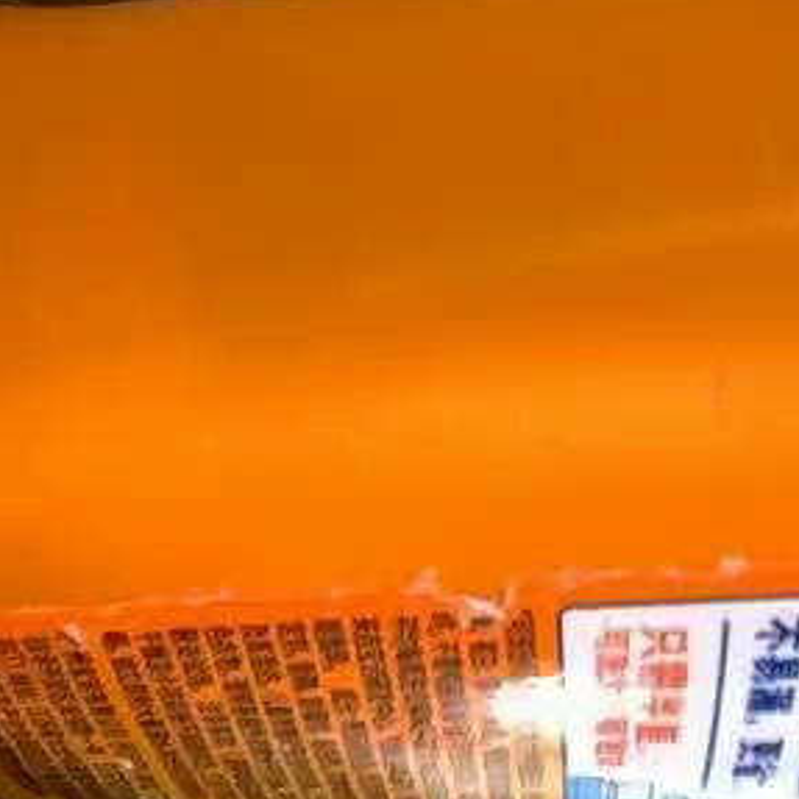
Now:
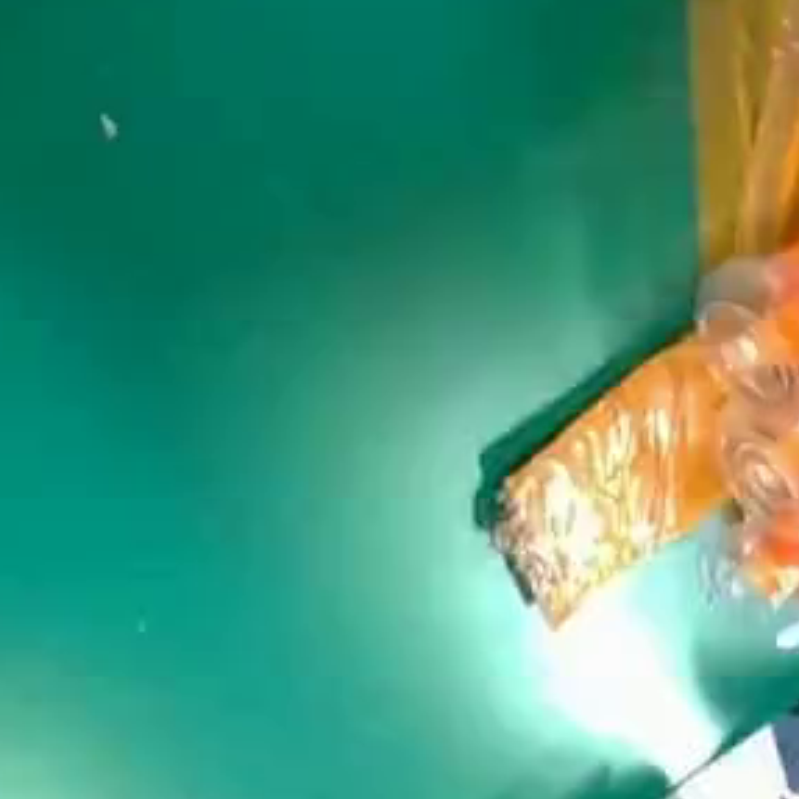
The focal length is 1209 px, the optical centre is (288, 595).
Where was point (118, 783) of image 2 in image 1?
out of view
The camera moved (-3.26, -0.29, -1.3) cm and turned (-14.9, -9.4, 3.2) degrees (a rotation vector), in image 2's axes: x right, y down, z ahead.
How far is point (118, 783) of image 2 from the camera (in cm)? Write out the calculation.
In image 1: out of view, so can't triangulate
Depth: about 45.5 cm
